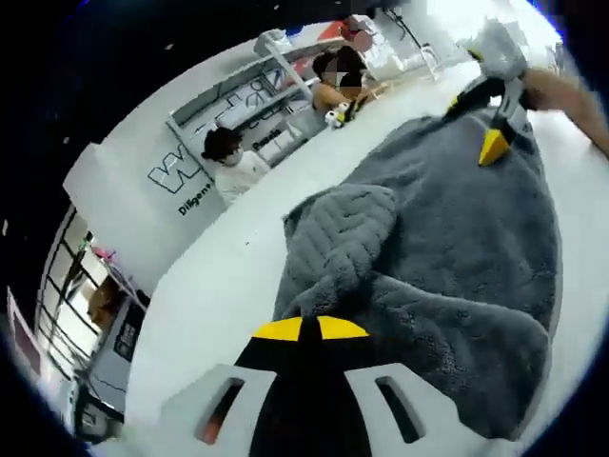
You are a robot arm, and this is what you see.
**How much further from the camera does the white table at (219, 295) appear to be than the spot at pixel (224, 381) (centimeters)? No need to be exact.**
25 cm

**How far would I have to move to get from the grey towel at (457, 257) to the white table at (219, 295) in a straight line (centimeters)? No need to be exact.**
33 cm

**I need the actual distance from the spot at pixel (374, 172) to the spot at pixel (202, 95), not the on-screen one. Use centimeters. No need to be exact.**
233 cm

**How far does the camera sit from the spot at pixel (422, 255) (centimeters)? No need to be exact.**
14 cm

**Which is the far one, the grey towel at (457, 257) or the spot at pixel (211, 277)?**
The spot at pixel (211, 277)

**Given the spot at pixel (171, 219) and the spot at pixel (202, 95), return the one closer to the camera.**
The spot at pixel (202, 95)

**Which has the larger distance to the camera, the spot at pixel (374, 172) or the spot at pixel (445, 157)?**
The spot at pixel (374, 172)

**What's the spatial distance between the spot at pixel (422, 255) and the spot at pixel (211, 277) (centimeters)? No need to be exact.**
39 cm

